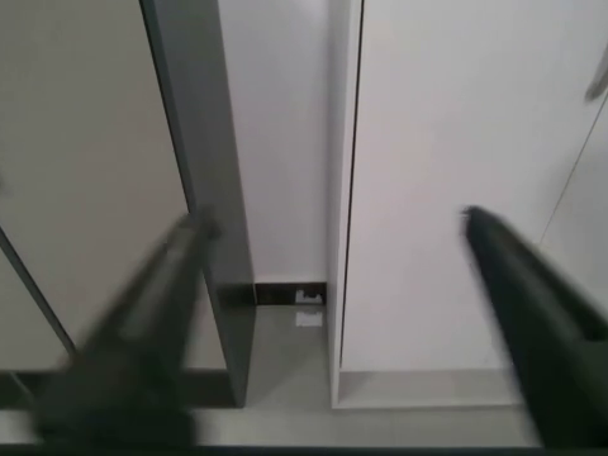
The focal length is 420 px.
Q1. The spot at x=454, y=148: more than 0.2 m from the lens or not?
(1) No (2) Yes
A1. (2) Yes

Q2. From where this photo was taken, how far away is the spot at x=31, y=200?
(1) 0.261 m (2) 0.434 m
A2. (2) 0.434 m

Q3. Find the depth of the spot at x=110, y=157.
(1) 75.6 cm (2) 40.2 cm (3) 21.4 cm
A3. (2) 40.2 cm

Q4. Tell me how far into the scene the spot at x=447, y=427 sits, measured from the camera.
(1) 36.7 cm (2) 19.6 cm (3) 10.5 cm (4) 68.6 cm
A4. (4) 68.6 cm

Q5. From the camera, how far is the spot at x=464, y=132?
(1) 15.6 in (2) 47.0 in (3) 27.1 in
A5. (1) 15.6 in

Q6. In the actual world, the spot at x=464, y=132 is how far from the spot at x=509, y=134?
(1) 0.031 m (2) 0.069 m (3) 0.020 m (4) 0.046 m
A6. (4) 0.046 m

